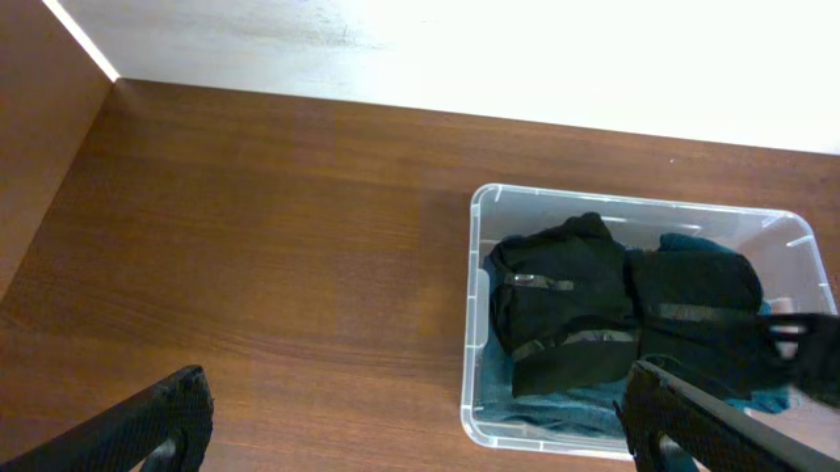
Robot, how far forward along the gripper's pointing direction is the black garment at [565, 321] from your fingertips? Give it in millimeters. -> 291 millimeters
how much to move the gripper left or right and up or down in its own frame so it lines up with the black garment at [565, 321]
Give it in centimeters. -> 14.9 centimeters to the right, 20.4 centimeters down
